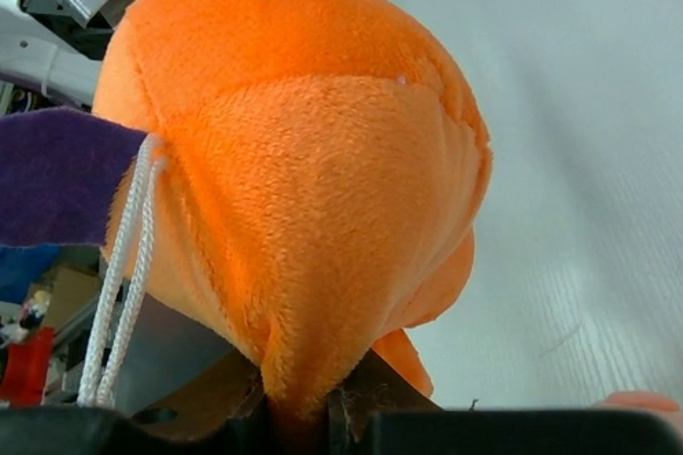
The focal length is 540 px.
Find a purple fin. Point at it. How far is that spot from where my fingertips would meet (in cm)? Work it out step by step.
Where the fingertips would meet: pixel (310, 309), depth ≈ 14.9 cm
Purple fin: pixel (26, 180), depth ≈ 8.8 cm
Forward = object depth − fingertip depth = 8.8 − 14.9 = -6.1 cm
Right of the fingertips ≈ -4.4 cm
Down from the fingertips ≈ -2.9 cm
Distance = √(forward² + right² + down²) = √((-6.1)² + (-4.4)² + (-2.9)²) = 8.1 cm
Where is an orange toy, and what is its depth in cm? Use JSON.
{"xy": [321, 154], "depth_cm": 8.6}
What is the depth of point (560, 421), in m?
0.034
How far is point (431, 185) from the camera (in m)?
0.095
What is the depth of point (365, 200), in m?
0.087
